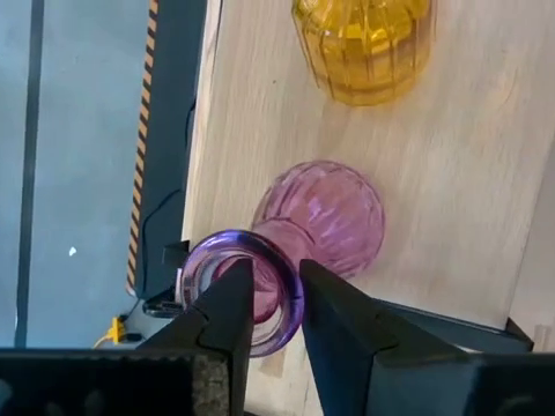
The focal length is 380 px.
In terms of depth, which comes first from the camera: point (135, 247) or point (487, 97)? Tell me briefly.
Point (487, 97).

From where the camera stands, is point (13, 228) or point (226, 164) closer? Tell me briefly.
Point (226, 164), it seems.

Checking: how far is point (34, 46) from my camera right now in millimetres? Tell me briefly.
It's about 1550 mm away.

